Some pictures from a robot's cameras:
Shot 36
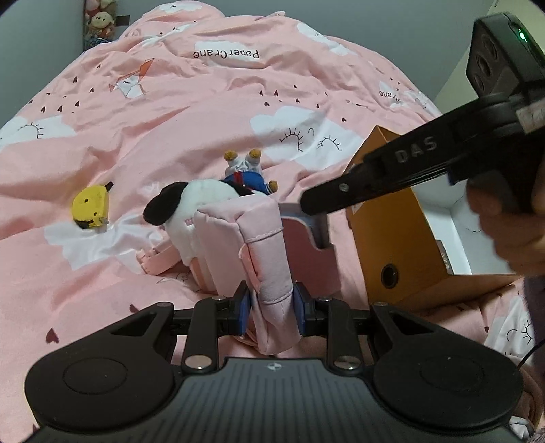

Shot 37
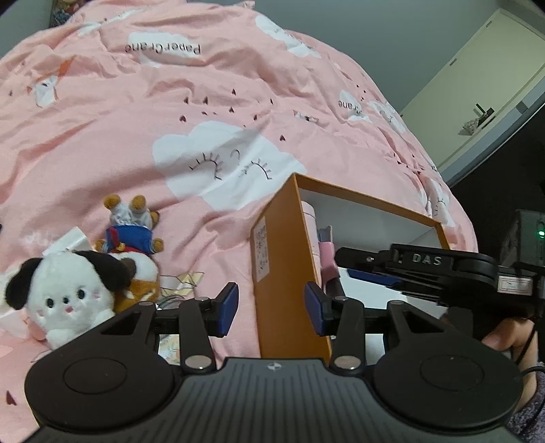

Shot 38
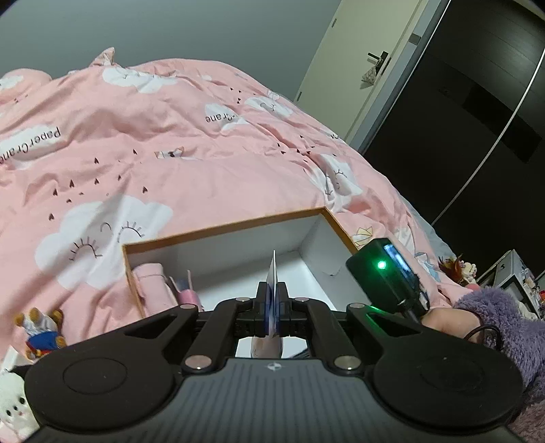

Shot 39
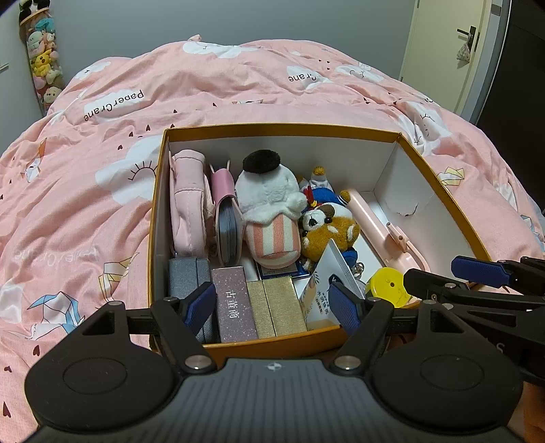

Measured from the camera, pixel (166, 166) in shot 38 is 462 millimetres away.
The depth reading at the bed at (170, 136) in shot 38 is 574 millimetres.
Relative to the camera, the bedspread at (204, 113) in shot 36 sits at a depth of 374 millimetres.
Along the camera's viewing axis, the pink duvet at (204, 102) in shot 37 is 408 millimetres out.
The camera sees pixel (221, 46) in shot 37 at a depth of 466 millimetres.
